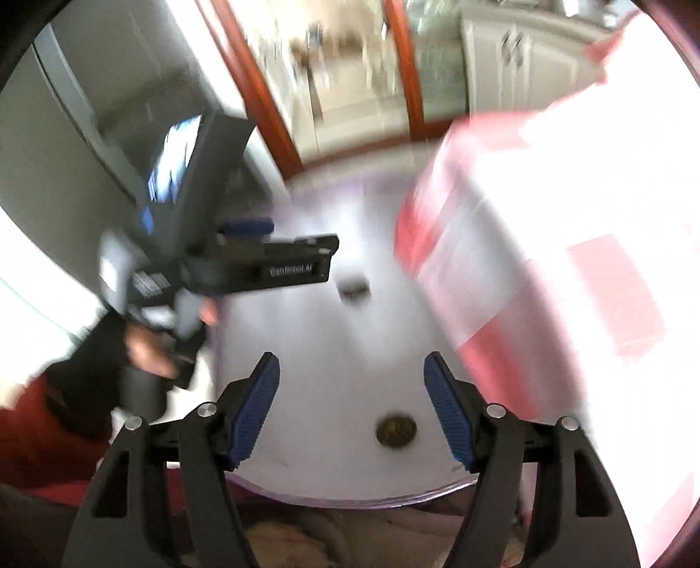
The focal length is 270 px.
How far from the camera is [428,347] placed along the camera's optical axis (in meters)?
0.32

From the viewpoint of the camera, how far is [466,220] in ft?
0.46

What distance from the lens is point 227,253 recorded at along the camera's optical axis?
0.14 m

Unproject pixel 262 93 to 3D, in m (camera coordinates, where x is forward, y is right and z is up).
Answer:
(0.998, -0.431, 0.953)

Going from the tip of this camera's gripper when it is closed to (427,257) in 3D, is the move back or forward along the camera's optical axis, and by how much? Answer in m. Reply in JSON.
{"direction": "forward", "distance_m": 0.051}

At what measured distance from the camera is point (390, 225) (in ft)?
1.22

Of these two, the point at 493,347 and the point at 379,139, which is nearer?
the point at 493,347

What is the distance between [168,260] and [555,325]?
18.9 centimetres

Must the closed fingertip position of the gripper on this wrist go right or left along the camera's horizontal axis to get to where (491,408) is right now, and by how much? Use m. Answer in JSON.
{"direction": "right", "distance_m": 0.044}

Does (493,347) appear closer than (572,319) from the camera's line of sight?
No

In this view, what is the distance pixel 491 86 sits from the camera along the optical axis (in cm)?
78.2

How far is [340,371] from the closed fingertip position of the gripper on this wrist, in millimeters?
209

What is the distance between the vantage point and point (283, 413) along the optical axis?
31.3cm

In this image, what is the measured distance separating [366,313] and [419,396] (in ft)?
0.43

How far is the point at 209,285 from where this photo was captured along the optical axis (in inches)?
5.32

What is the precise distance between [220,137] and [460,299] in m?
0.17

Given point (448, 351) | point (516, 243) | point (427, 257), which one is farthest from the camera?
point (448, 351)

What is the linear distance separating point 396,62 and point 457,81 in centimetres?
36.2

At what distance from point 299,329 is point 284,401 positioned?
10.4cm

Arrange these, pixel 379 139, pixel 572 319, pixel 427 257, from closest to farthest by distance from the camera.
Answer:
1. pixel 572 319
2. pixel 427 257
3. pixel 379 139

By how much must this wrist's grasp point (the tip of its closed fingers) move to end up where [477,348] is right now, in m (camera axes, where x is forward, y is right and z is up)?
(0.020, 0.076, 0.001)

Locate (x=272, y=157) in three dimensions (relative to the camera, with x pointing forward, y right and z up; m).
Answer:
(1.308, -0.430, 0.723)

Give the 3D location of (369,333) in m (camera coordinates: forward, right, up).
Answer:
(0.344, 0.024, -0.055)

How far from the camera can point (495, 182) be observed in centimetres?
13.5

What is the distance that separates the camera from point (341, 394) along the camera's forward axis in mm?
311

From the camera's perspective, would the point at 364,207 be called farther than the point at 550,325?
Yes

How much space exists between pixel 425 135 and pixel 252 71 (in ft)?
3.26
